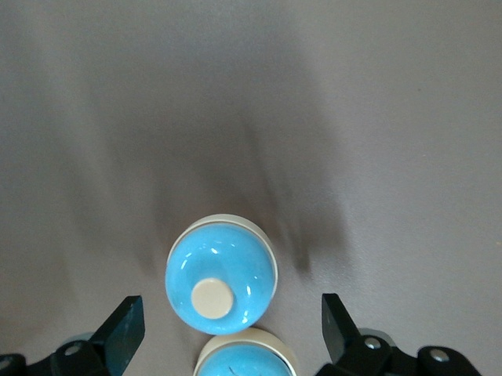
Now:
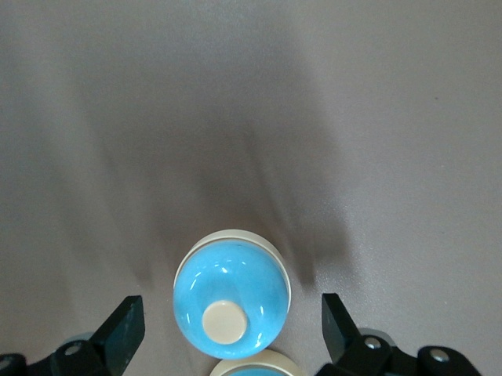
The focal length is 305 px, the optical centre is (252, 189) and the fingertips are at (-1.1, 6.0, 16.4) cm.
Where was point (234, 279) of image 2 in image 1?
[222, 259]
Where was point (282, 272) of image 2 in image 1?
[269, 254]
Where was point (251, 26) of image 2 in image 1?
[242, 18]
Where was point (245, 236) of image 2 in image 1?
[235, 220]
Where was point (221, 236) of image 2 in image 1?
[212, 219]
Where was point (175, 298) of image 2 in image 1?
[167, 277]
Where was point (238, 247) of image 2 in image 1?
[227, 229]
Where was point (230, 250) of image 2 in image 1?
[220, 232]
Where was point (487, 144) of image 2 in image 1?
[479, 142]
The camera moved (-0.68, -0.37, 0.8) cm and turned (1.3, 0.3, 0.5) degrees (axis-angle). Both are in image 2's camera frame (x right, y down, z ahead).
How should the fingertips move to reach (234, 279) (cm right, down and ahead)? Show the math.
In image 1: (222, 259)
Lens distortion: small
Without the rotation = (222, 259) rotated by (-1.3, -0.3, -0.5) degrees = (221, 267)
Disparity in x = 221 - 234 = -13 px
Pixels from centre = 221 - 252 = -31 px
Depth = (focal length * move right - pixels from centre * move ahead) / disparity = (305 * (-0.68) - (-31) * 0.8) / (-13) = (-207.4 - (-24.8)) / (-13) = -182.6 / (-13) = 14.0 cm
Right of the camera = (x - centre x) * depth / focal length = (234 - 252) * 14.0 / 305 = -0.8 cm
Down from the camera = (y - centre y) * depth / focal length = (279 - 189) * 14.0 / 305 = 4.1 cm
Offset = (right, down, depth) - fingertips = (-0.8, 4.1, 14.0) - (-1.1, 6.0, 16.4) = (0.3, -1.9, -2.4) cm
Between the fingers? no
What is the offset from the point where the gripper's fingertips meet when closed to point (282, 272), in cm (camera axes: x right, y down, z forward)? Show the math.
In image 1: (269, 254)
Lens distortion: small
Without the rotation = (269, 254) rotated by (-1.3, -0.3, -0.5) degrees = (268, 261)
Disparity in x = 268 - 282 = -14 px
Pixels from centre = 268 - 252 = 16 px
Depth = (focal length * move right - pixels from centre * move ahead) / disparity = (305 * (-0.68) - 16 * 0.8) / (-14) = (-207.4 - 12.8) / (-14) = -220.2 / (-14) = 15.7 cm
Right of the camera = (x - centre x) * depth / focal length = (282 - 252) * 15.7 / 305 = 1.5 cm
Down from the camera = (y - centre y) * depth / focal length = (272 - 189) * 15.7 / 305 = 4.3 cm
Offset = (right, down, depth) - fingertips = (1.5, 4.3, 15.7) - (-1.1, 6.0, 16.4) = (2.6, -1.7, -0.7) cm
Between the fingers? maybe
